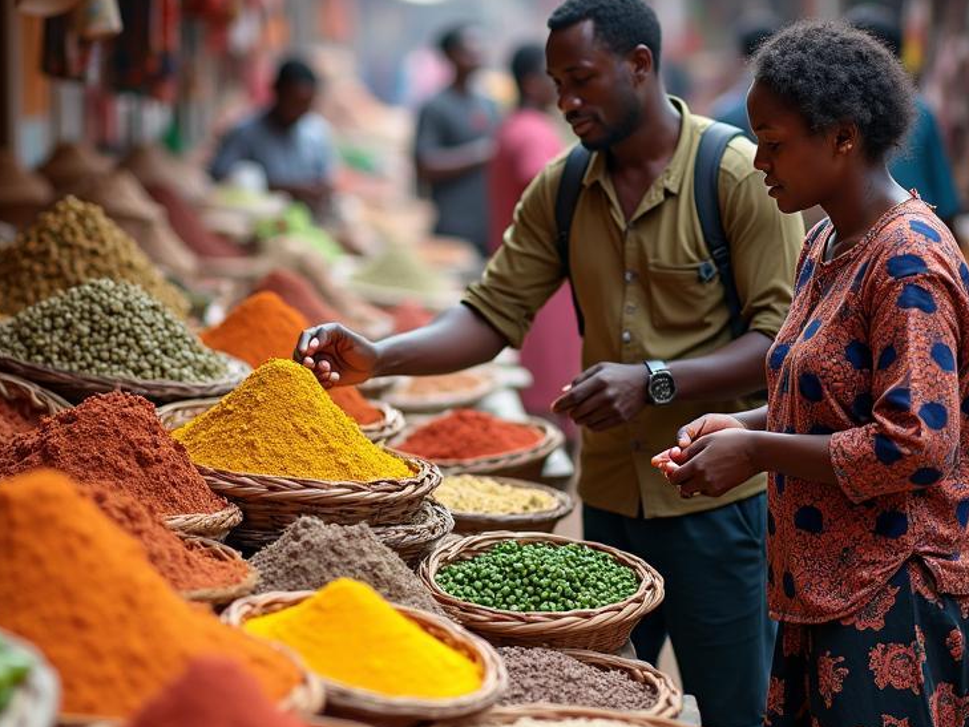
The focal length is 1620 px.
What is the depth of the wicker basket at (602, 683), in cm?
219.1
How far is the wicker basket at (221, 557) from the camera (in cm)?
213.9
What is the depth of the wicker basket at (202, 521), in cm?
232.2
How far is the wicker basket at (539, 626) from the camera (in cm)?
233.2
